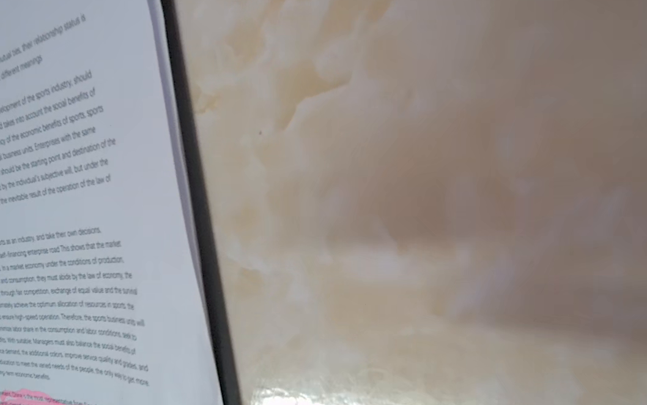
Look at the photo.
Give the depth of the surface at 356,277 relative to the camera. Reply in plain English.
I'd estimate 134 mm.
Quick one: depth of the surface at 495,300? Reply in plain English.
Around 119 mm.
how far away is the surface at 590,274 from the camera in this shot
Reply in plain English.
110 mm, roughly.
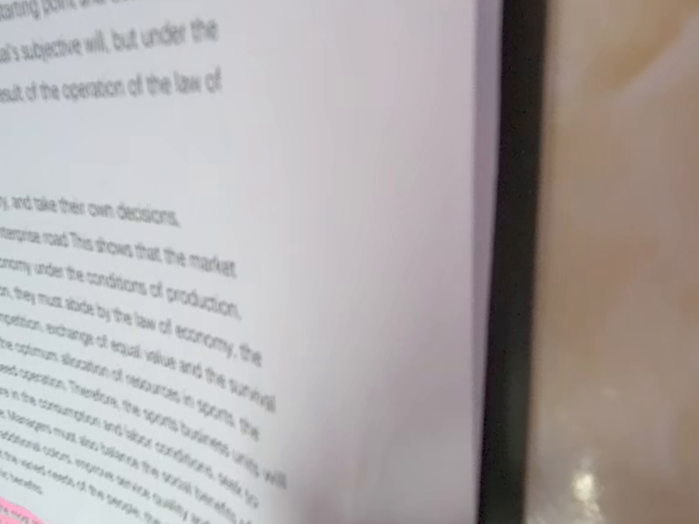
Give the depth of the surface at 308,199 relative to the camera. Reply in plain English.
I'd estimate 80 mm.
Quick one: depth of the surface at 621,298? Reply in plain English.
Around 69 mm.
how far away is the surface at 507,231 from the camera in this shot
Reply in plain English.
71 mm, roughly.
